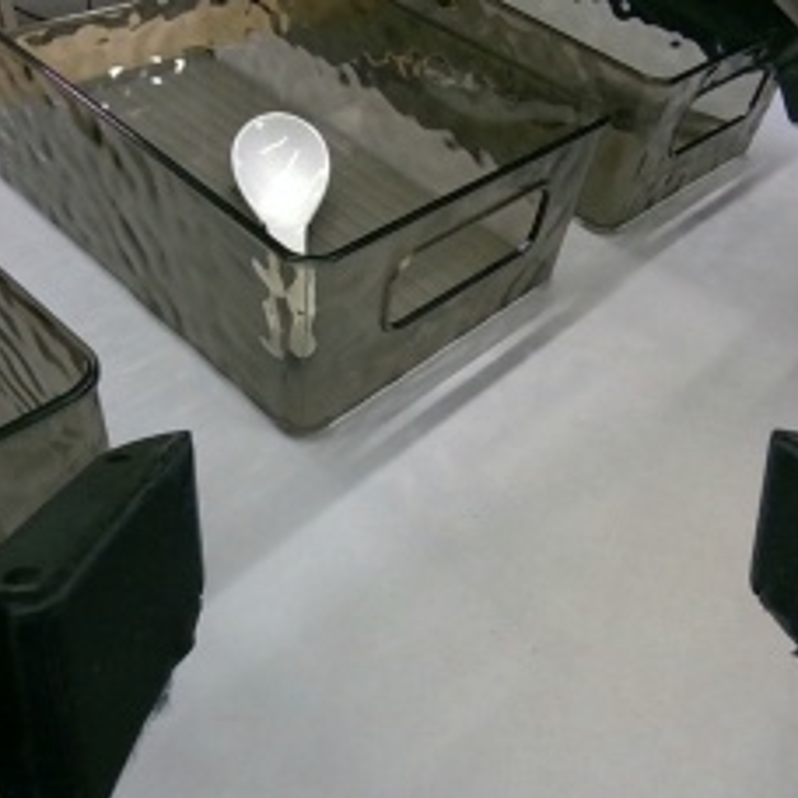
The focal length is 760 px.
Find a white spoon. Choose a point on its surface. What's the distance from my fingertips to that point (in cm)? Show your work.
Where the fingertips would meet: at (484, 471), depth ≈ 11.4 cm
White spoon: at (278, 169), depth ≈ 33.0 cm
Ahead = object depth - fingertip depth = 33.0 - 11.4 = 21.6 cm
Right of the fingertips ≈ -7.1 cm
Down from the fingertips ≈ -11.7 cm
Total distance = sqrt(ahead^2 + right^2 + down^2) = sqrt(21.6^2 + (-7.1)^2 + (-11.7)^2) = 25.6 cm
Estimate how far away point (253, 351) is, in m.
0.244
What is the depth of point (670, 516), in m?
0.258
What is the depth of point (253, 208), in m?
0.318
